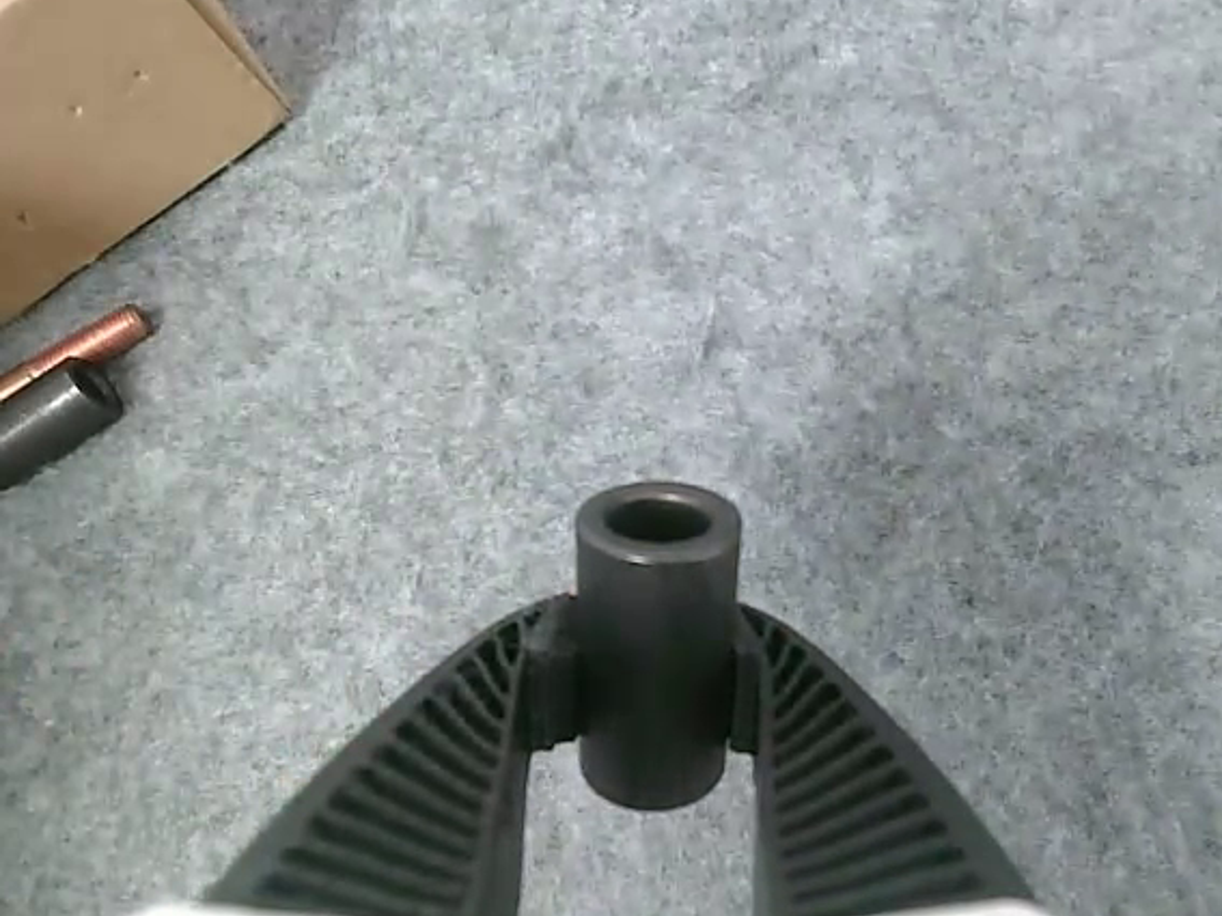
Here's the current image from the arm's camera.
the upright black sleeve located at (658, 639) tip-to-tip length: 4.2 cm
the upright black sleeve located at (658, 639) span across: 2.0 cm
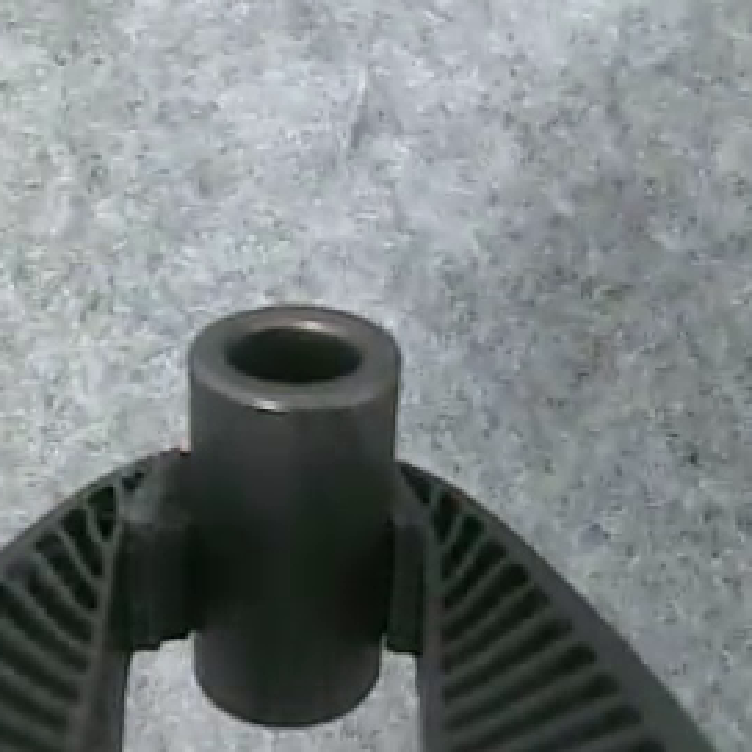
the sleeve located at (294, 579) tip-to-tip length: 4.2 cm
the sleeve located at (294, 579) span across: 1.9 cm
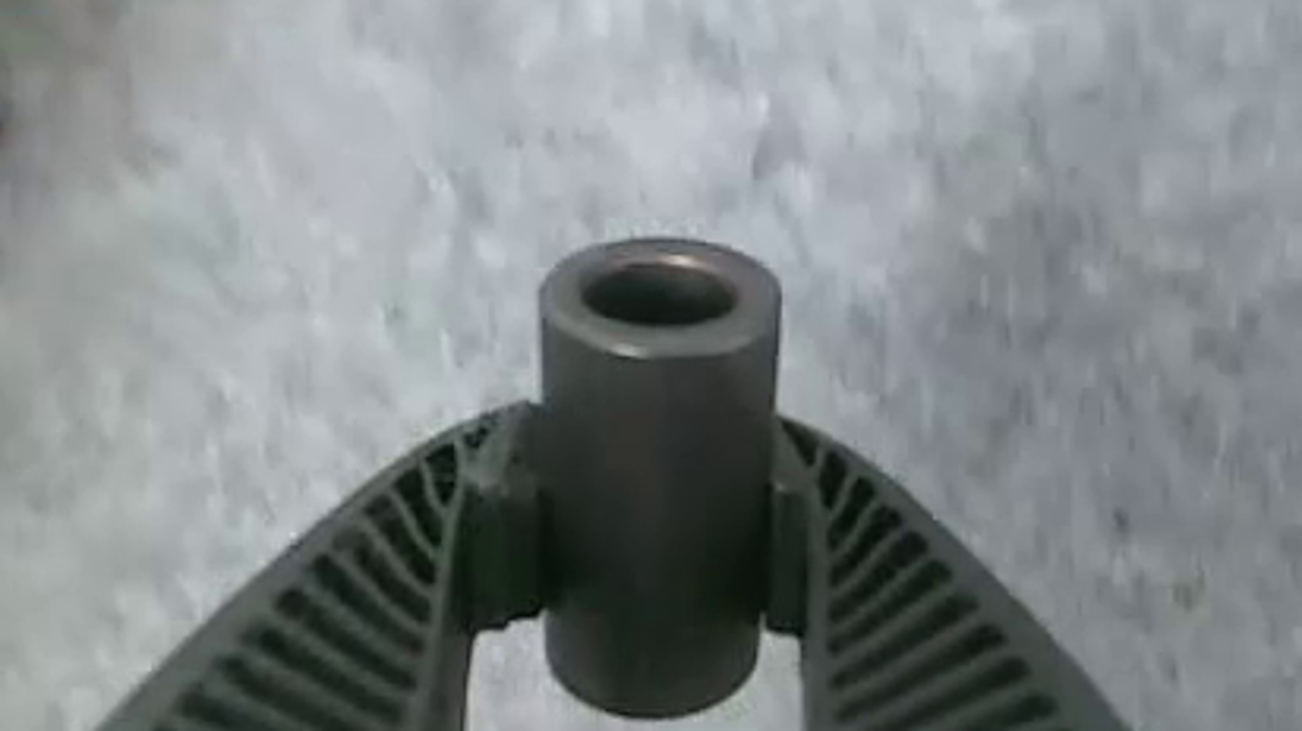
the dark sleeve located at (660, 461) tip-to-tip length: 4.2 cm
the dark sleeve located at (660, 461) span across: 2.1 cm
